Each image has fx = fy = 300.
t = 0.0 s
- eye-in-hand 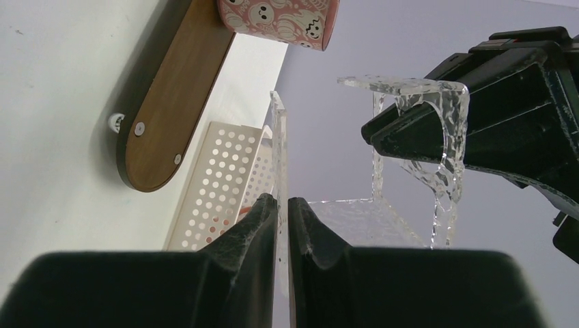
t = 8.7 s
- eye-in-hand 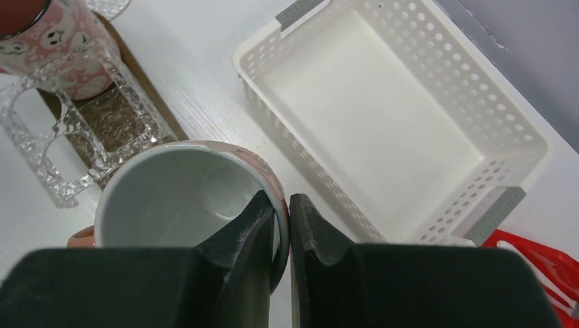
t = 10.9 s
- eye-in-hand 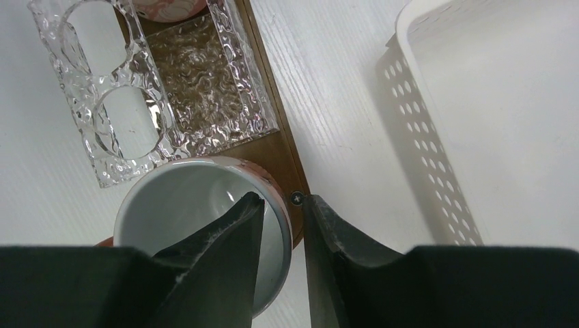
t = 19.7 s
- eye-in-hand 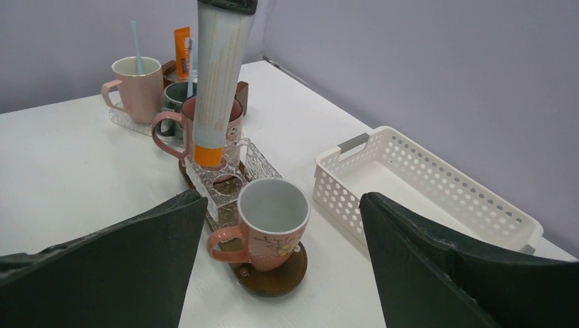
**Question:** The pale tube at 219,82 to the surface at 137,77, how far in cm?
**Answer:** 35.3 cm

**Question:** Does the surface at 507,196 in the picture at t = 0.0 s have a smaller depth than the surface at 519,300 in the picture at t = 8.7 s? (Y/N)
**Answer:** N

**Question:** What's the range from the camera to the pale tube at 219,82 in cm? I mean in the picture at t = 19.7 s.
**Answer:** 24.2 cm

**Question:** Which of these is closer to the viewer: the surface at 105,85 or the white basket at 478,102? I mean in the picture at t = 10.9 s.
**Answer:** The surface at 105,85

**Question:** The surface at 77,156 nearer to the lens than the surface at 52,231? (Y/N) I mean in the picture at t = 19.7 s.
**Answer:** N

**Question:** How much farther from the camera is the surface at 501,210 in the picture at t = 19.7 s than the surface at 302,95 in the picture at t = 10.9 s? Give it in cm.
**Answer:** 21.5 cm

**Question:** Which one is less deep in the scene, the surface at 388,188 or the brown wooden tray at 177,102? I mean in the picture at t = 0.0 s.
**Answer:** The brown wooden tray at 177,102

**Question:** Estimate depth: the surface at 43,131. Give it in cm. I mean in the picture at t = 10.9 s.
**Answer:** 26.0 cm

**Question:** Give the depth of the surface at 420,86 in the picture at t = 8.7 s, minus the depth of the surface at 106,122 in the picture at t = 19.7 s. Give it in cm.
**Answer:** -20.3 cm

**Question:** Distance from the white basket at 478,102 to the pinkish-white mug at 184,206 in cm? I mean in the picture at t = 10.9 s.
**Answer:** 24.5 cm

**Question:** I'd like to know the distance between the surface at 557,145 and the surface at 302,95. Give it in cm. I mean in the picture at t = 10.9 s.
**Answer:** 22.1 cm

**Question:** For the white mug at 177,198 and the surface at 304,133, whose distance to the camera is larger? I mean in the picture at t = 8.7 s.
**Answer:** The surface at 304,133

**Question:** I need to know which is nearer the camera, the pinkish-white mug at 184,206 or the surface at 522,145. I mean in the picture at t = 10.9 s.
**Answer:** The pinkish-white mug at 184,206

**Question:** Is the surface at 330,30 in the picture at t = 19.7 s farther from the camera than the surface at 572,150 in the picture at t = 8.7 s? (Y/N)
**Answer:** Y

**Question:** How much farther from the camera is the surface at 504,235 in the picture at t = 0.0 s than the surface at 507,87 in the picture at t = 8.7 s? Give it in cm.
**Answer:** 24.3 cm

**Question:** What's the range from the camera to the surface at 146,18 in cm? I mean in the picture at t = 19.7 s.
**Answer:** 67.4 cm

